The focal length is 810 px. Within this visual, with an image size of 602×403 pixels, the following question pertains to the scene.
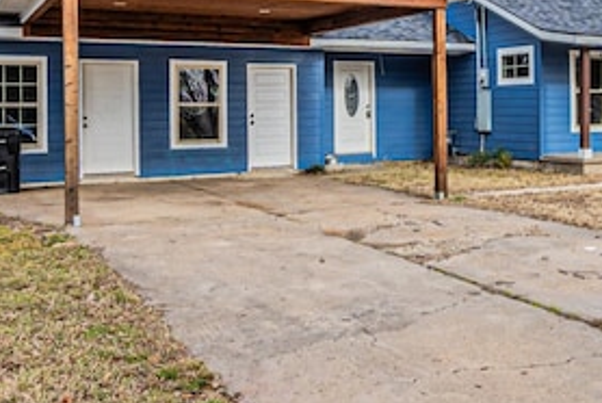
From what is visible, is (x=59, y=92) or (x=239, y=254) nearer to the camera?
(x=239, y=254)

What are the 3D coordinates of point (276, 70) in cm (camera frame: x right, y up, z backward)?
(-40, 229, -1415)

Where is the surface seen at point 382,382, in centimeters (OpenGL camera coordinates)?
(38, -82, -371)

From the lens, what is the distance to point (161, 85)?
13495mm

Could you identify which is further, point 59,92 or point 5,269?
point 59,92

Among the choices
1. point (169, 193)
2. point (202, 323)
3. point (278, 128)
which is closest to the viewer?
point (202, 323)

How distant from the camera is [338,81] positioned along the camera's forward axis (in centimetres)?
1539

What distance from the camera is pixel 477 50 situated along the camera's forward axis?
50.6 feet

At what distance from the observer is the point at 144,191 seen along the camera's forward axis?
12.0 metres

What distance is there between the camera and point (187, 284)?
586 cm

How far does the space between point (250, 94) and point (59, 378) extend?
1044cm

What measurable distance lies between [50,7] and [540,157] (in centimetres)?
819

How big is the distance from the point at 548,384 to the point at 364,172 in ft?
35.6

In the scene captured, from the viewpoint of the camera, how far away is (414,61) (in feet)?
52.0

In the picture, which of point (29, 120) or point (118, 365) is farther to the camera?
point (29, 120)

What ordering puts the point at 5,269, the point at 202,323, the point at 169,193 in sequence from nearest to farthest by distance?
the point at 202,323 < the point at 5,269 < the point at 169,193

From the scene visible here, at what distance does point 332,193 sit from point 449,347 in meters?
7.00

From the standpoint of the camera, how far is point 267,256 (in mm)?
6766

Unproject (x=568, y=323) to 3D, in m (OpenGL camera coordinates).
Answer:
(1.52, -0.70, -4.45)

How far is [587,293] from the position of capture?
5.12 meters

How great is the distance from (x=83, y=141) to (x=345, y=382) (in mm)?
10250

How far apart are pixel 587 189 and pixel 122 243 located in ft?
21.4

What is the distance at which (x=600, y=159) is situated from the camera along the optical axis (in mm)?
13554
